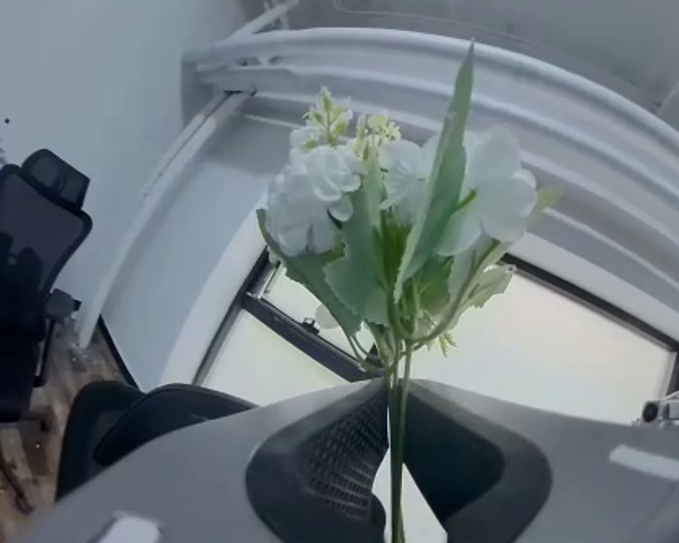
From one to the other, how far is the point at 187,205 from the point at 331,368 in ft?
4.37

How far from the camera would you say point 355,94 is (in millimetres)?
979

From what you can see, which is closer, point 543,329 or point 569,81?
point 569,81

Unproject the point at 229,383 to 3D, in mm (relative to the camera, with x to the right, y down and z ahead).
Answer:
(-663, 653, 1361)

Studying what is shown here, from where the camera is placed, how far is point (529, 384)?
3.111ft

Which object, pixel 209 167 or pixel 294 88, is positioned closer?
pixel 294 88

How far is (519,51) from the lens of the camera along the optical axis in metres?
0.45

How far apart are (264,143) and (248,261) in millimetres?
739

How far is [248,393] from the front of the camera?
131.4 centimetres

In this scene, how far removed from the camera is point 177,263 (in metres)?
1.33

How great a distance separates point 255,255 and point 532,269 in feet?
5.03

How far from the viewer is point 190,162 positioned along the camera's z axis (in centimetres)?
142.7

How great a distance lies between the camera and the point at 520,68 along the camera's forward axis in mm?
474

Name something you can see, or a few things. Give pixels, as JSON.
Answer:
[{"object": "flowers", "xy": [401, 205]}, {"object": "thin green stems", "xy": [399, 490]}]

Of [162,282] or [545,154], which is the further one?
[162,282]

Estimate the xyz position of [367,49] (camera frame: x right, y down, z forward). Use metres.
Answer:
(0.069, -0.838, 0.726)

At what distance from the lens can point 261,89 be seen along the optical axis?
4.136 ft

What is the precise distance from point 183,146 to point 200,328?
1082 millimetres
